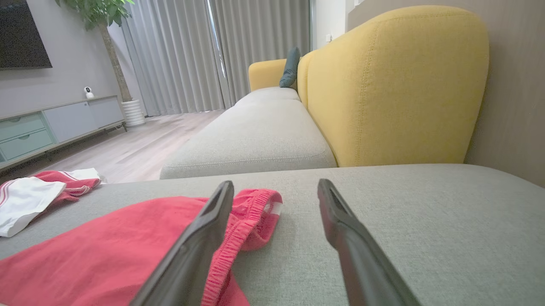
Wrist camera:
Query: For this image, determine the depth of the spot at (394,44). Say it as you would aloud.
Result: Forty-three centimetres
Query: Pick the farther one: the spot at (440,53) or the low cabinet at (56,123).
Result: The low cabinet at (56,123)
Query: Camera-to-yellow backrest at (396,85) range? Say it as you would aloud.
Result: Forty-six centimetres
Query: Straight-line distance, the low cabinet at (56,123) to the yellow backrest at (396,85)? Say it as you would aloud.
Result: Two hundred seventy-eight centimetres
Query: Do you think the spot at (372,227) or the spot at (98,148) is closer to the camera?
Result: The spot at (372,227)
Query: What's the depth of the spot at (229,99) in this frame? Say it as you would aloud.
Result: Three hundred seventy-three centimetres
Query: Quick one: depth of the spot at (363,71)? Say it as you would aloud.
Result: Forty-seven centimetres
Query: Using depth, how far is the spot at (440,53) from the spot at (394,44)? Say it as you would aloud.
Result: Ten centimetres
